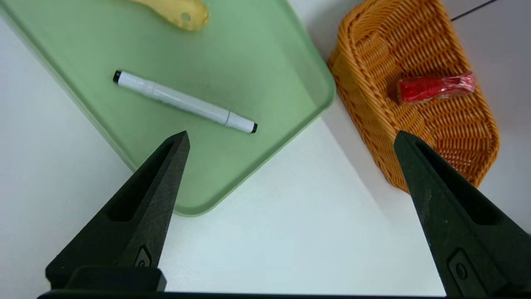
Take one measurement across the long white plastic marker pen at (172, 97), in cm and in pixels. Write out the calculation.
Actual size ≈ 15.2 cm
Edges: (114, 75), (256, 129)
Size in pixels = √((256 - 114)² + (129 - 75)²) = 152 px
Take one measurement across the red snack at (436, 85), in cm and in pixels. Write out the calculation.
Actual size ≈ 2.9 cm
Edges: (436, 76), (438, 98)
Size in pixels = √((438 - 436)² + (98 - 76)²) = 22 px
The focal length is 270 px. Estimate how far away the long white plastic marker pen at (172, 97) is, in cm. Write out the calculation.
Distance = focal length × actual size / size in pixels = 270 × 15.2 / 152 = 27.0 cm
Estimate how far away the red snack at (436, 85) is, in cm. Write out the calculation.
Distance = focal length × actual size / size in pixels = 270 × 2.9 / 22 = 35.6 cm
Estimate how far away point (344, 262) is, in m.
0.372
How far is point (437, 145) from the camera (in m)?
0.453
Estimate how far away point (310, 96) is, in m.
0.363
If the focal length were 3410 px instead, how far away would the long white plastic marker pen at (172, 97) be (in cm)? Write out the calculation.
Distance = focal length × actual size / size in pixels = 3410 × 15.2 / 152 = 341.0 cm
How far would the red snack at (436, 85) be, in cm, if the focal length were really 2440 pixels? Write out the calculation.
Distance = focal length × actual size / size in pixels = 2440 × 2.9 / 22 = 321.6 cm
